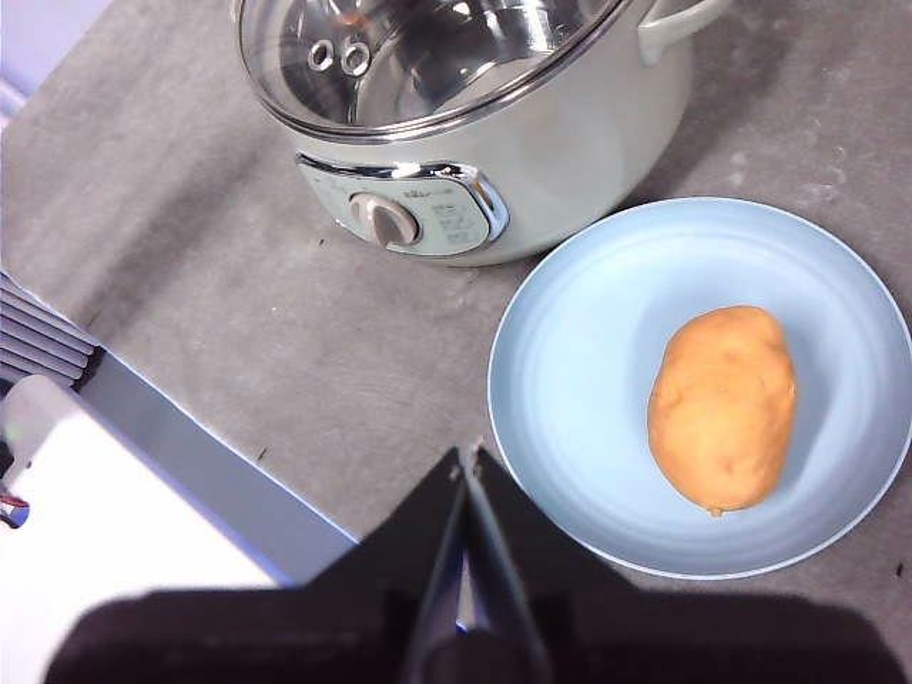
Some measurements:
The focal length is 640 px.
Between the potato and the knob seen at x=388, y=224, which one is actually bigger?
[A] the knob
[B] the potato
[B]
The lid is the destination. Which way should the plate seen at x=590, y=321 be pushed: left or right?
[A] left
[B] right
[A]
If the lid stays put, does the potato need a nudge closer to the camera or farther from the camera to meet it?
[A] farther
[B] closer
[A]
